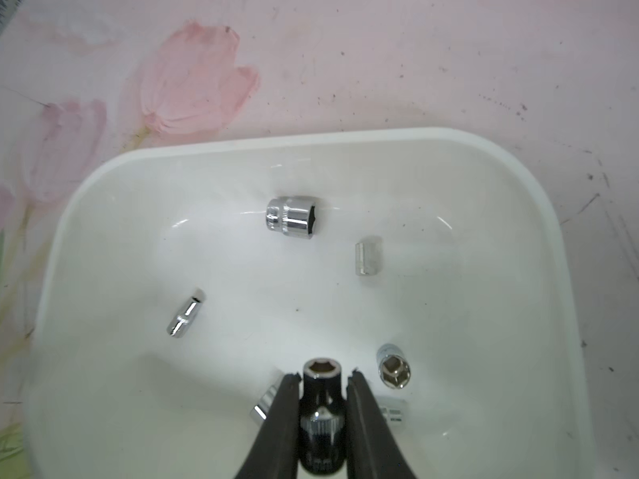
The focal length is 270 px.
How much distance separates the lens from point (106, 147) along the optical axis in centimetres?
23.4

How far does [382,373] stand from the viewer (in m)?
0.165

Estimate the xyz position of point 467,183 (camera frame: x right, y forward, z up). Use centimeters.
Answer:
(7.6, 13.6, 2.7)

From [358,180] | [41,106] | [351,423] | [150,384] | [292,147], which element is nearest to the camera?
[351,423]

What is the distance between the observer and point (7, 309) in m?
0.222

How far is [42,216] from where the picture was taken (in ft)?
0.763

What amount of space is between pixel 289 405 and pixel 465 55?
23.9 cm

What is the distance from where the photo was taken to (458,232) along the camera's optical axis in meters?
0.169

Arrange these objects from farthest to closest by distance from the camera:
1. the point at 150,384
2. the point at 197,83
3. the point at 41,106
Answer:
1. the point at 41,106
2. the point at 197,83
3. the point at 150,384

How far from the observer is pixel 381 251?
0.584 ft

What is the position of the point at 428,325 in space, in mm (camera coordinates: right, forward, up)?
(68, 167, -50)

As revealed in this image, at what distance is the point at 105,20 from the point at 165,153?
0.237 meters

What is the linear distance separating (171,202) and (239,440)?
153 mm

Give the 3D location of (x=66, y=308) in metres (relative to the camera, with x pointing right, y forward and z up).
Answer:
(-0.140, 0.149, -0.036)

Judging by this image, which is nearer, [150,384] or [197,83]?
[150,384]

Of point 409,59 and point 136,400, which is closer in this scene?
point 136,400

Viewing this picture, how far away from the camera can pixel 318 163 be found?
0.146 metres

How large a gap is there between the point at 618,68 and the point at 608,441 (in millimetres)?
216

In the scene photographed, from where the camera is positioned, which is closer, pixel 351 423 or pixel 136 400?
pixel 351 423

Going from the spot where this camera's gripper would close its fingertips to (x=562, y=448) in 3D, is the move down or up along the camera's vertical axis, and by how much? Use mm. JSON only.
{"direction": "down", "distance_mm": 22}

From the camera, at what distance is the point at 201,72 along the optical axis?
232 mm

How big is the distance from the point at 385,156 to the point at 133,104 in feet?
0.770

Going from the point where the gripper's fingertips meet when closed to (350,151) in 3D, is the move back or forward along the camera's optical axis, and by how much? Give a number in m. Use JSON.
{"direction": "forward", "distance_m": 0.038}

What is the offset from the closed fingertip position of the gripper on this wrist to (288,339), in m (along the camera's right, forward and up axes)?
(-0.021, 0.083, -0.012)

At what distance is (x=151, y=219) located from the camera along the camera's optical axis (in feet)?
0.614

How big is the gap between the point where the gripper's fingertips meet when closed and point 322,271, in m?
0.091

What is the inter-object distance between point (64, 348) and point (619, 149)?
1.142 feet
